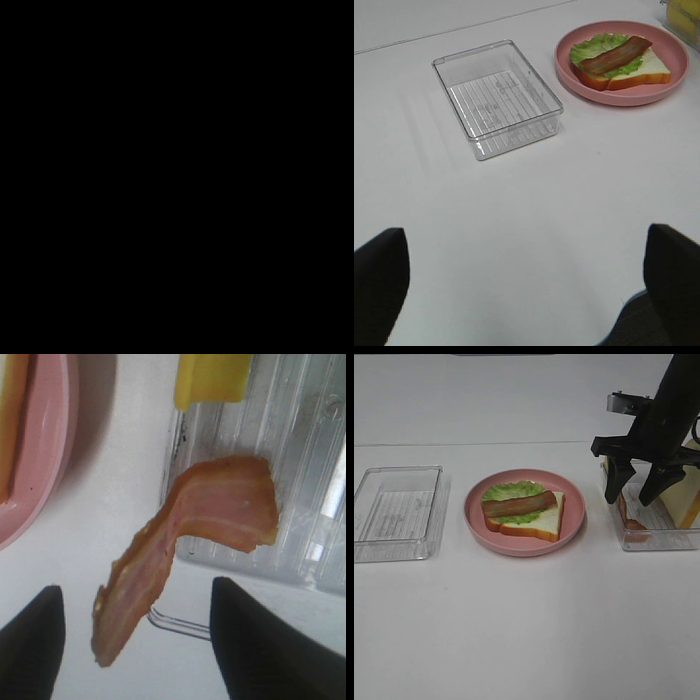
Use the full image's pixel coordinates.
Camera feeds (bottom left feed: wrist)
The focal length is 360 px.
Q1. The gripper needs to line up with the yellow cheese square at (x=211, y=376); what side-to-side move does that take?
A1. right 3.3 cm

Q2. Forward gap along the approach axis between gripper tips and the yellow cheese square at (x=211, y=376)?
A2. approximately 5.0 cm

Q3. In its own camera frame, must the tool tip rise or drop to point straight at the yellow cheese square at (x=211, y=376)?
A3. up

